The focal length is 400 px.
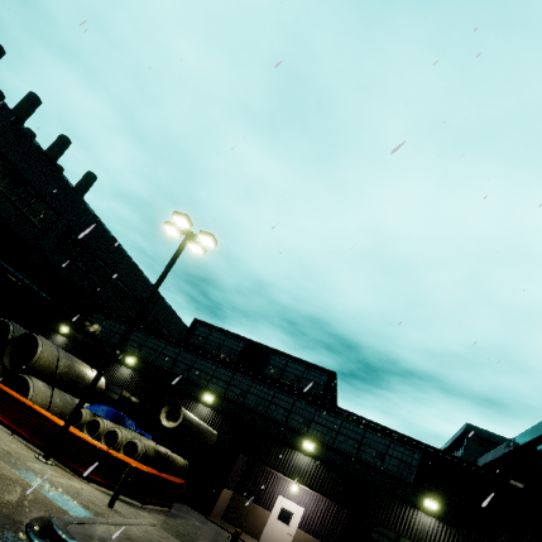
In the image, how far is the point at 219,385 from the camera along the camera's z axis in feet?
74.6

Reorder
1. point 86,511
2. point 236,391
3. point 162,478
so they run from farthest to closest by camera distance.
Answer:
point 236,391 → point 162,478 → point 86,511

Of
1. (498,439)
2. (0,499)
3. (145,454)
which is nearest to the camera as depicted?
(0,499)

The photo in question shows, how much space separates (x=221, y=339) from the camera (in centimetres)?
2780

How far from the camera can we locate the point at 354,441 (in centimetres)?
1990

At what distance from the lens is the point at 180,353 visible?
960 inches

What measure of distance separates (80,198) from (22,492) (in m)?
27.1

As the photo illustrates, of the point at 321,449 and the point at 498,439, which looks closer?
the point at 321,449

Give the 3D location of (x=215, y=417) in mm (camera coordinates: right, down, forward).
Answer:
(-3156, 8264, 21576)

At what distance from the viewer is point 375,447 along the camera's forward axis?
1958 centimetres

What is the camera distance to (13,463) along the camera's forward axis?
10.6 m

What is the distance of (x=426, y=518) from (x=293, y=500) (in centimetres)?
651

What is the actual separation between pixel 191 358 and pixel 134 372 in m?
3.70

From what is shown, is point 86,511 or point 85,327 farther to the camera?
point 85,327

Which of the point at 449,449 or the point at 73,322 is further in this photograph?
the point at 449,449

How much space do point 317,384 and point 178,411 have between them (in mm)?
10266

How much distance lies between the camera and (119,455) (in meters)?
13.1

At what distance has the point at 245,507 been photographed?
2055 centimetres

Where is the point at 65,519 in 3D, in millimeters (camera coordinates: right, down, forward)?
(-4391, 5314, 7777)

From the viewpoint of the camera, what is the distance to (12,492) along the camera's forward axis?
8.57m

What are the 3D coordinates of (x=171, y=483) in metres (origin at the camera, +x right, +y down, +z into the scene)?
(-4.01, 8.52, 15.05)

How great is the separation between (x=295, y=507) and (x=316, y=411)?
5.15 m

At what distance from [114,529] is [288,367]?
17598 millimetres
